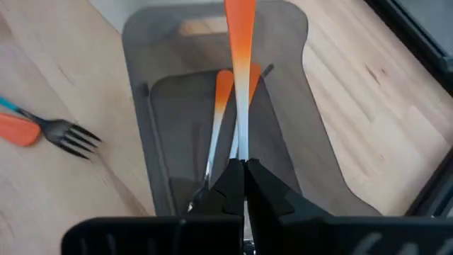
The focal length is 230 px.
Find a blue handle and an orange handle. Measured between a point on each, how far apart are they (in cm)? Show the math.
Blue handle: at (15, 109), depth ≈ 19.0 cm
Orange handle: at (19, 131), depth ≈ 18.6 cm
Gap across the image ≈ 2.0 cm
Depth gap = 19.0 − 18.6 = 0.4 cm
Straight-line distance = √(gap across the image² + depth gap²) = √(2.0² + 0.4²) = 2.0 cm
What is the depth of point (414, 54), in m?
0.324
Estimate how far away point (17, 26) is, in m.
0.210
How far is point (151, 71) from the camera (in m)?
0.227
